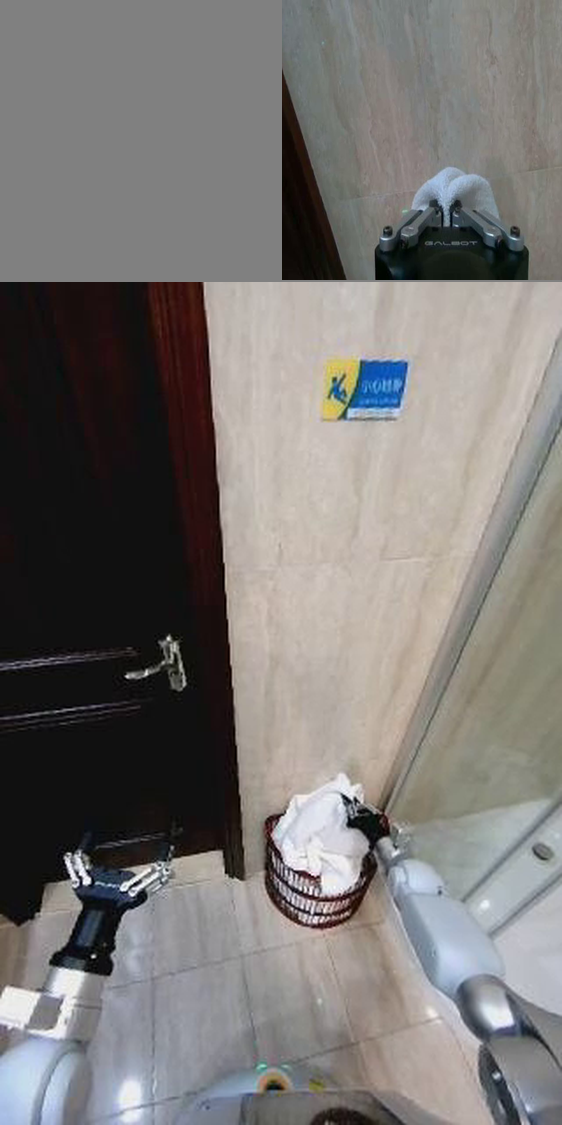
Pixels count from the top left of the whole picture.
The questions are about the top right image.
**Depth to pixel (384,96), please.
A) 17 cm
B) 8 cm
C) 33 cm**
C

**Is the separation between pixel (377,222) and the camera under 18 cm?
A) Yes
B) No**
B

**How far does pixel (549,115) lie from the point of view of this shot?
A) 30 cm
B) 59 cm**
A

**Range to pixel (474,120)?
A) 139 cm
B) 67 cm
C) 292 cm
D) 32 cm**
D

**From this vantage point, how far off is pixel (405,145)?
A) 35 cm
B) 21 cm**
A

**How far do you reckon pixel (530,216) is from pixel (525,105)?
A) 16 cm
B) 31 cm**
A

